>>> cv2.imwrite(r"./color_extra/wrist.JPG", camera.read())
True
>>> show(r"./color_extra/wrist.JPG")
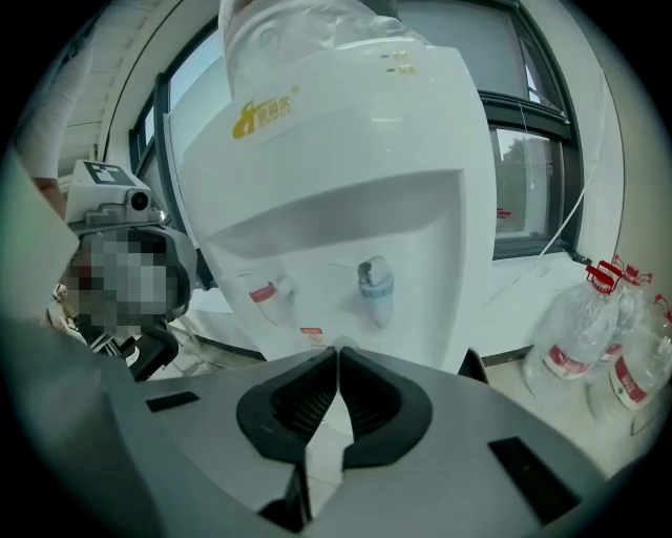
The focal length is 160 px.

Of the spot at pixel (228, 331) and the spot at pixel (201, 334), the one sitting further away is the spot at pixel (201, 334).
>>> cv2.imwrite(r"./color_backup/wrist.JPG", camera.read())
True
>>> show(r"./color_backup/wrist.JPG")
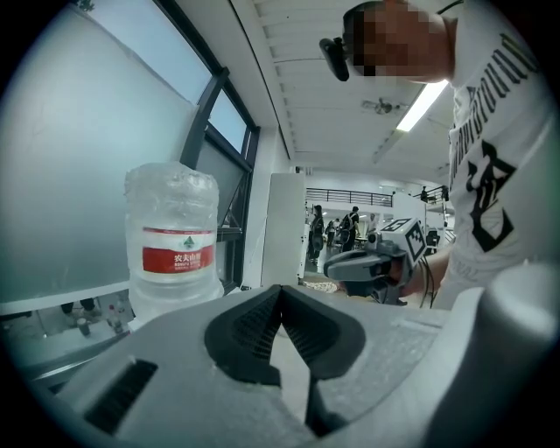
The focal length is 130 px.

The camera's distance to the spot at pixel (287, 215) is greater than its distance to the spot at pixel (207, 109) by 0.802 m.
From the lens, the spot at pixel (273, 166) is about 1.675 m away.
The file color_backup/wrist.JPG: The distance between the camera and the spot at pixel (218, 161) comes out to 1.124 m.
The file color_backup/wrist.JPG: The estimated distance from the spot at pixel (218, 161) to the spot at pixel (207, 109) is 0.470 m.
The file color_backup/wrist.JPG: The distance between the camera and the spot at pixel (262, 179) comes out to 1.630 m.
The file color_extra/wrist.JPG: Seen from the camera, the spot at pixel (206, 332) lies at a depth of 0.943 m.
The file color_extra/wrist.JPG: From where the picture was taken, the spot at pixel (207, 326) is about 0.908 m away.
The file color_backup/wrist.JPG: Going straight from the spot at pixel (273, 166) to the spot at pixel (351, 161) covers 2.011 m.
